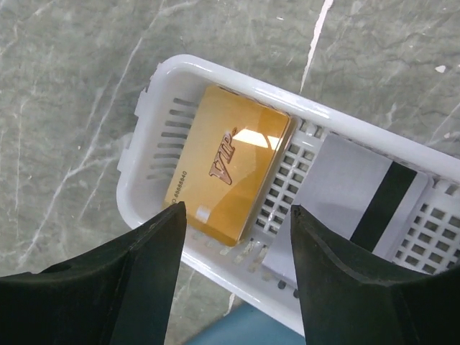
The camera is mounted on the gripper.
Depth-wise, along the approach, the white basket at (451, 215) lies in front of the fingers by 0.9 centimetres.
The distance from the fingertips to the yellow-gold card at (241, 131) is 5.6 centimetres.
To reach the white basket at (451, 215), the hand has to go right.
